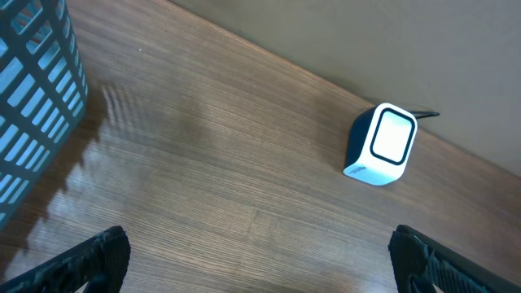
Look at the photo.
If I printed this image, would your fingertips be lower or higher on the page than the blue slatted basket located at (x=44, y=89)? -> Lower.
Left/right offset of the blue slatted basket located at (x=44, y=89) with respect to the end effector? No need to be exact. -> Left by 19 cm.
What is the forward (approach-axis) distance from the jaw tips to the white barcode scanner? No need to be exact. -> Around 33 cm.
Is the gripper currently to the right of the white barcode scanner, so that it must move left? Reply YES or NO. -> NO.
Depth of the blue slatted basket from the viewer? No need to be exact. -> Around 23 cm.
